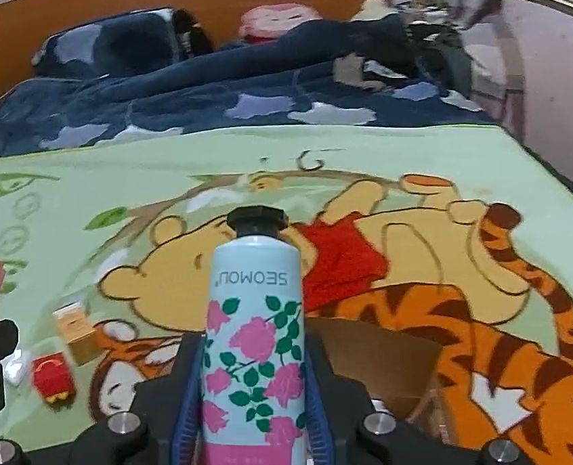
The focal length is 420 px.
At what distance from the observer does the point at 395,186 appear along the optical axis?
2.864 feet

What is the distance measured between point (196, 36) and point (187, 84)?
0.686 feet

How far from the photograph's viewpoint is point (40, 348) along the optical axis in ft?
1.743

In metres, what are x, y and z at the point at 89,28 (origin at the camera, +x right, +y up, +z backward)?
(-0.798, 0.854, -1.436)

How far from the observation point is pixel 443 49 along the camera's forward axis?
151.6 centimetres

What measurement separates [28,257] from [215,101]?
76.4cm

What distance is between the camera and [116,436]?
2.68 inches

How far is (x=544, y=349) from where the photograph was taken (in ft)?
1.794

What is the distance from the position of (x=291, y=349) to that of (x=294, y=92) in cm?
131.5

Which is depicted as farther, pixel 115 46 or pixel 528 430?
pixel 115 46

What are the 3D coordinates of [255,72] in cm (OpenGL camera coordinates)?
(-10.2, 56.4, -139.4)

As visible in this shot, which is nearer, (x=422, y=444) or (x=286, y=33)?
(x=422, y=444)

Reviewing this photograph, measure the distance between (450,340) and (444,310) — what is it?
59mm

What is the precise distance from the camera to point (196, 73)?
4.381ft

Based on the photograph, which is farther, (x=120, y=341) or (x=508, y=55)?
(x=508, y=55)

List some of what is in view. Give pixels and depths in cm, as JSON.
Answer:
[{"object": "floral hand-cream tube", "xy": [254, 394], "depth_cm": 9.7}]

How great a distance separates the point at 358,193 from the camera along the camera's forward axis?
0.848m

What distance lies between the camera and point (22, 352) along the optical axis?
1.629ft
